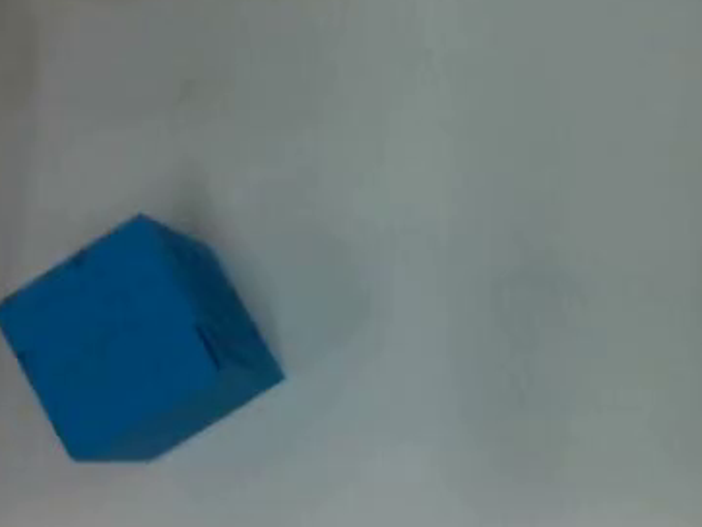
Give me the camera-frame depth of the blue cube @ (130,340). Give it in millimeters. 315 millimeters
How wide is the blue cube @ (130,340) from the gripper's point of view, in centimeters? 6.4 centimeters
